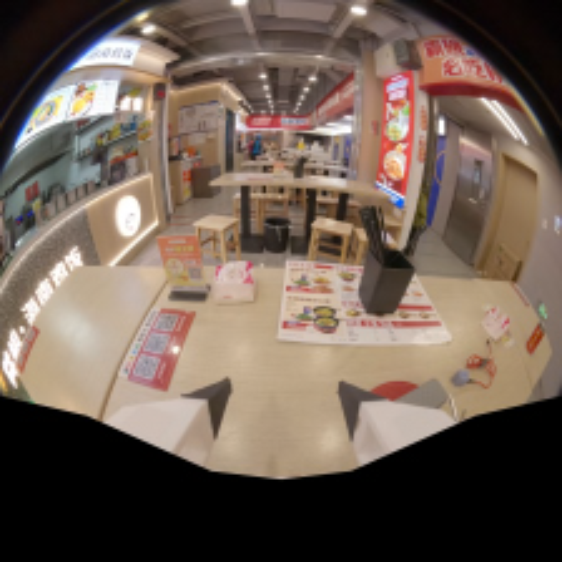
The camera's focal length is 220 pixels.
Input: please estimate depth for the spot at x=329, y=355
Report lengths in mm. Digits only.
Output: 381
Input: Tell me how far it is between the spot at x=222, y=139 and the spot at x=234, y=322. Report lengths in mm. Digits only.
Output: 5130
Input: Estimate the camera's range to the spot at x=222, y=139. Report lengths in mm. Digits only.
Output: 4101
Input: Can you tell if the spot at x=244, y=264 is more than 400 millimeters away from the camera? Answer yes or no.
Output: Yes.
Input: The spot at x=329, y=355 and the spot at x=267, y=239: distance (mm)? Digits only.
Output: 1966
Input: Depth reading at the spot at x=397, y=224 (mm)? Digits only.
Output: 1941
